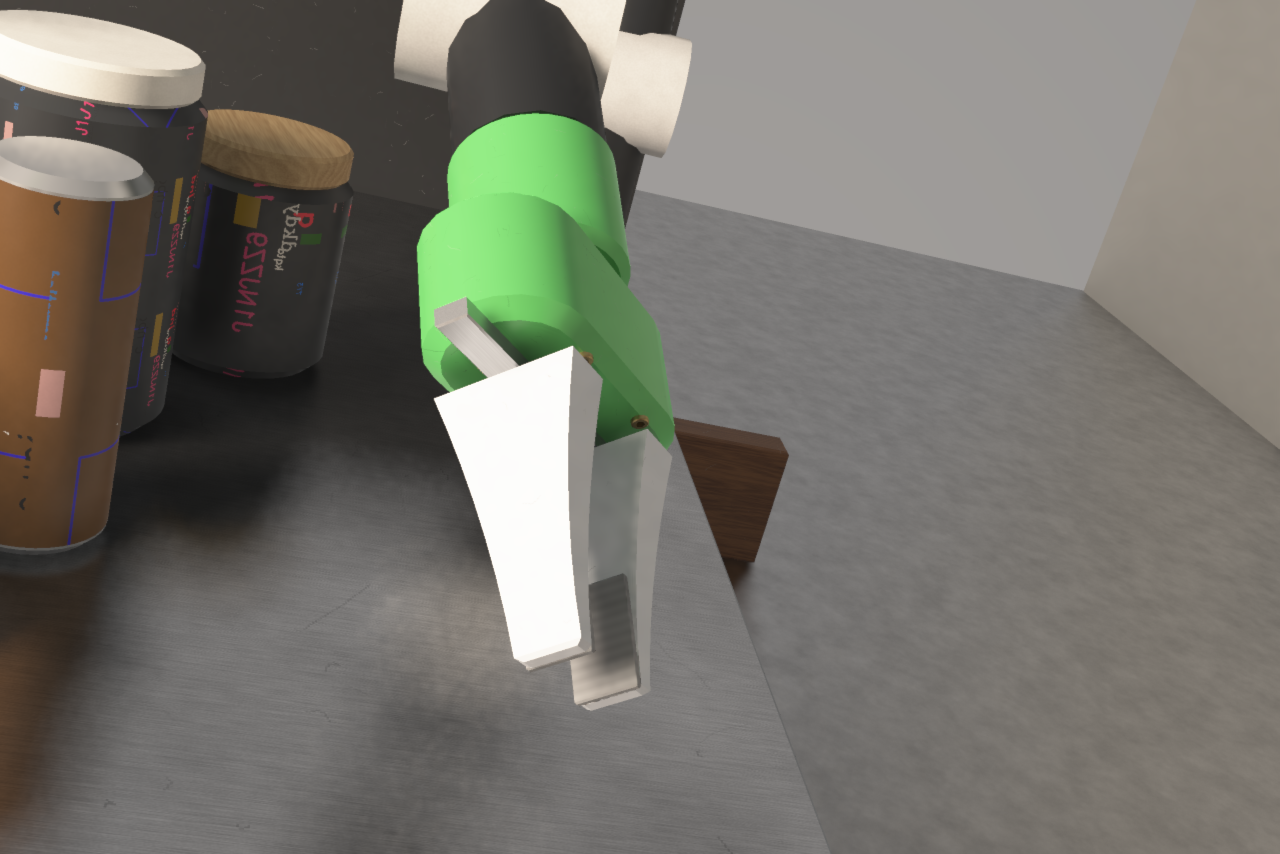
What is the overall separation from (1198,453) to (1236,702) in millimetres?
1464

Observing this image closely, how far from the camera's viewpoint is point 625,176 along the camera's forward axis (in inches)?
29.82

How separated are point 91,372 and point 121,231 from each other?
0.05 metres

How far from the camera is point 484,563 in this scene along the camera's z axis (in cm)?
58.7

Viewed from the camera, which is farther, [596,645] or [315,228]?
[315,228]

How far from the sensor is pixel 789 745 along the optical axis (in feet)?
1.71

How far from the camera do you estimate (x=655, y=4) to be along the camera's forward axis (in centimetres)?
74.1

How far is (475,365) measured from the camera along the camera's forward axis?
0.36 m

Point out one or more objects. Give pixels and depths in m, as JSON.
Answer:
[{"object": "jar", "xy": [263, 245], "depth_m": 0.661}]

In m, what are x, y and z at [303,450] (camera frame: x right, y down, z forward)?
(-0.144, 0.010, 0.637)

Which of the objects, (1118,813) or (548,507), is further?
(1118,813)

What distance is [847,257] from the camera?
5.00 meters

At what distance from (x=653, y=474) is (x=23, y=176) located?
22.0cm

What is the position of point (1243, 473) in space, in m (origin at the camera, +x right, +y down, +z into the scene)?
(1.585, 0.122, 3.910)

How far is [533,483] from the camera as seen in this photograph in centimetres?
35.4

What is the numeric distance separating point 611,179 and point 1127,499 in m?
3.27

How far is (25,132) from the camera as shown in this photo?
1.748 ft

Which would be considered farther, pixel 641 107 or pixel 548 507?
pixel 641 107
